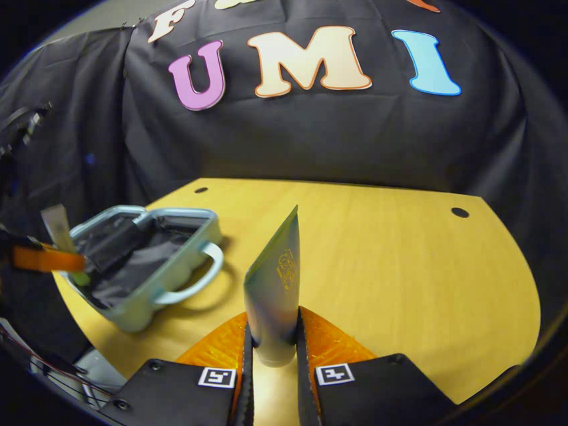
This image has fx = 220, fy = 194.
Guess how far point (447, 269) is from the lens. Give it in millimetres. 311 mm
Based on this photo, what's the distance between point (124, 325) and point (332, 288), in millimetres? 347 mm
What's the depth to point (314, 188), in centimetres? 69.7 cm
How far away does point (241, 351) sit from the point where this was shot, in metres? 0.083 m
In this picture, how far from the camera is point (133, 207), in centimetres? 52.8 cm
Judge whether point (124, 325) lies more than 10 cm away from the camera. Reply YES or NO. YES
